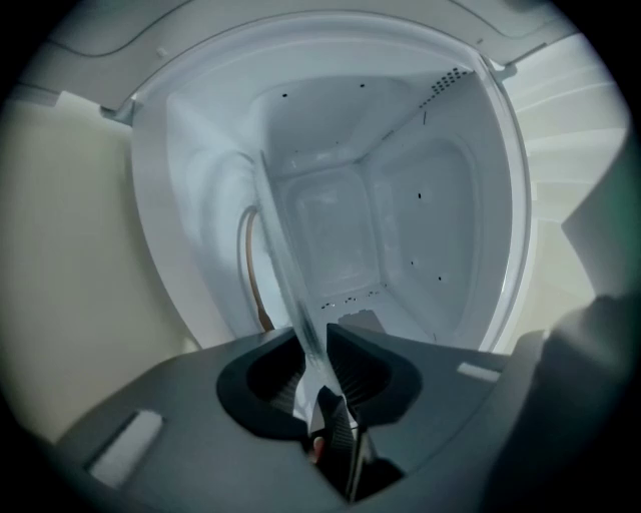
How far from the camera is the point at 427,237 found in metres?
0.167

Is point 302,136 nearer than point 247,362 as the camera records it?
No

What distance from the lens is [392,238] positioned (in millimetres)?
248

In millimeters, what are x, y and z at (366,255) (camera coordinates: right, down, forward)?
(101, 2, 307)

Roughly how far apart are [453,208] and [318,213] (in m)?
0.215

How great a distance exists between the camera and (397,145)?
14.3cm

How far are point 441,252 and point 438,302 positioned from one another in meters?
0.068

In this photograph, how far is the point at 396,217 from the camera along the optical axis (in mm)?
221

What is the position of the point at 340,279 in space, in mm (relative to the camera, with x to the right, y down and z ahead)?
(48, 52, 322)

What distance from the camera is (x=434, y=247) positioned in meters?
0.158

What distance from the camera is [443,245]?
0.467 ft

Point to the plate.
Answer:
[284,263]

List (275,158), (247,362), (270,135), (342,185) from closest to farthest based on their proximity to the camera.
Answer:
(247,362)
(270,135)
(275,158)
(342,185)

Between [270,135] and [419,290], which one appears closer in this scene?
[270,135]

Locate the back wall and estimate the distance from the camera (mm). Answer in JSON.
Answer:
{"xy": [330, 225], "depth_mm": 290}

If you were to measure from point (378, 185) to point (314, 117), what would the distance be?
0.153 m

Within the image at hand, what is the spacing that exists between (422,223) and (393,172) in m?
0.082

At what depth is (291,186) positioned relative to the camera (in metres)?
0.265

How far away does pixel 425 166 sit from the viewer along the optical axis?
0.420ft
